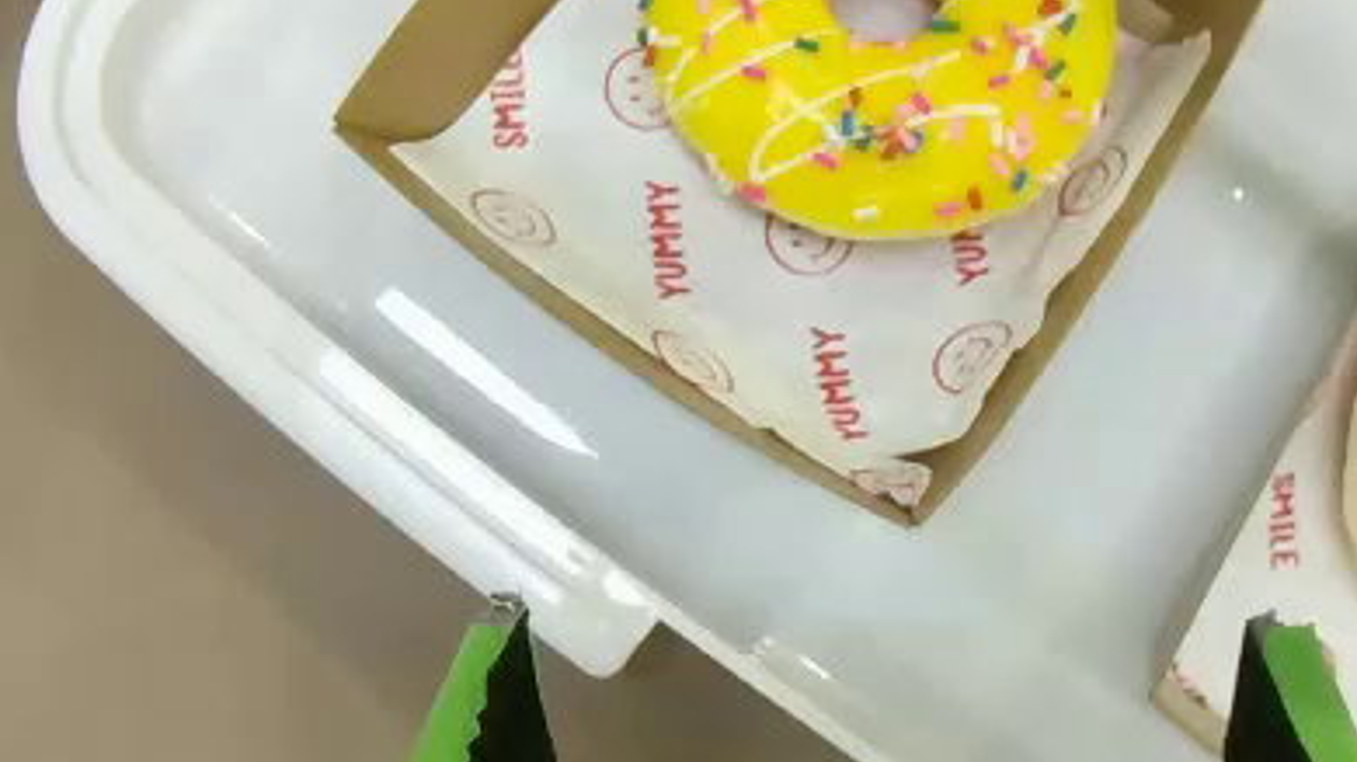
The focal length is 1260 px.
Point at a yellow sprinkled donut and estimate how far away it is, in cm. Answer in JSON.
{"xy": [934, 133], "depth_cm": 22.3}
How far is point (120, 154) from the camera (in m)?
0.225
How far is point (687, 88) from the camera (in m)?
0.227
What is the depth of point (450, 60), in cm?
23.7
